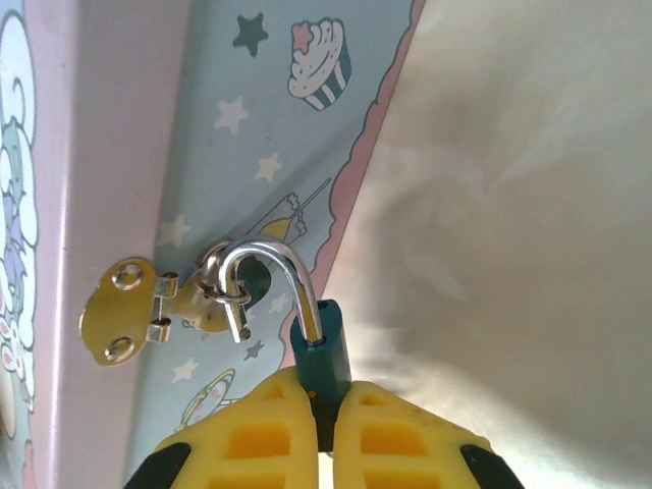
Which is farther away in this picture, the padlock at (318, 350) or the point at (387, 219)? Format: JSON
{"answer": "point at (387, 219)"}
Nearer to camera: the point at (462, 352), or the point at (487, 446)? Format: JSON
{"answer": "point at (487, 446)"}
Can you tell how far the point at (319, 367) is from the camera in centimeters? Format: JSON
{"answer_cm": 8.2}
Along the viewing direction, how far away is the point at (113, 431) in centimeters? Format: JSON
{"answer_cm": 8.7}
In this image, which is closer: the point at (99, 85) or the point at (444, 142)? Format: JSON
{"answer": "point at (99, 85)"}
